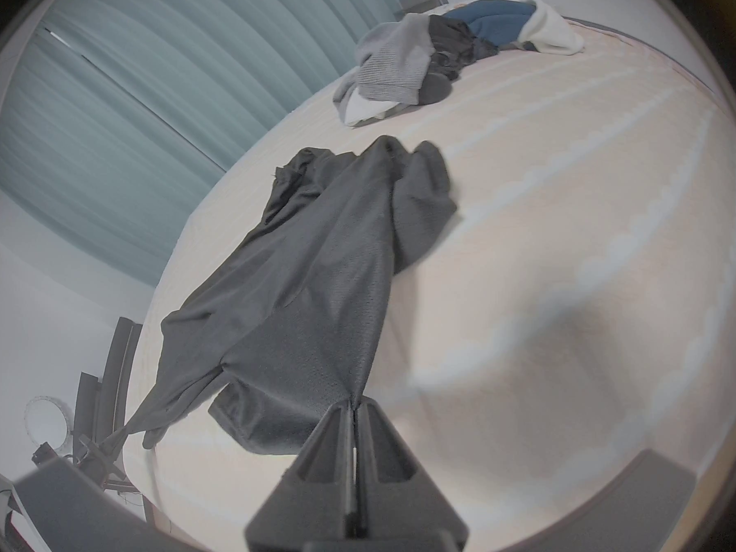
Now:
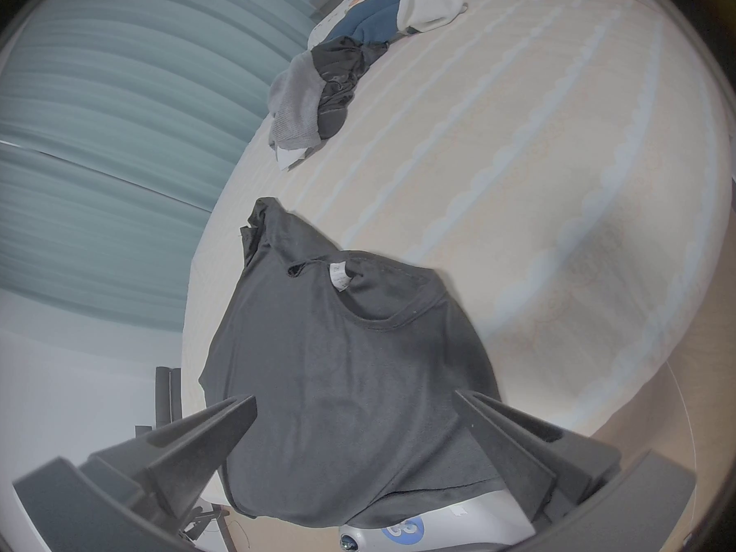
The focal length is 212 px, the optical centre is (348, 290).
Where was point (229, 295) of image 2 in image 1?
[224, 257]
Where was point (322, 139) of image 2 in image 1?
[418, 102]
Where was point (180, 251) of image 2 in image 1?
[182, 203]
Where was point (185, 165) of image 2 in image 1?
[218, 115]
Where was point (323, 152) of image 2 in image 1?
[416, 115]
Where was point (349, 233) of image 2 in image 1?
[479, 206]
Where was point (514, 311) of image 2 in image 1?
moved
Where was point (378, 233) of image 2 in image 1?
[537, 219]
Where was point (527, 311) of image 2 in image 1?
moved
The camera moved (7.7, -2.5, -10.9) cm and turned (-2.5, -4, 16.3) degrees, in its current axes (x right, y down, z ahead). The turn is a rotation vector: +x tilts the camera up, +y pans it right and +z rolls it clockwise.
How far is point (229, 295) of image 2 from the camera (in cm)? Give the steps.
In image 1: (224, 257)
Lens distortion: too large to triangulate
Depth ≈ 46.8 cm
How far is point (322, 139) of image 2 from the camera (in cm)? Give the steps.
In image 1: (418, 102)
Lens distortion: too large to triangulate
Depth ≈ 32.1 cm
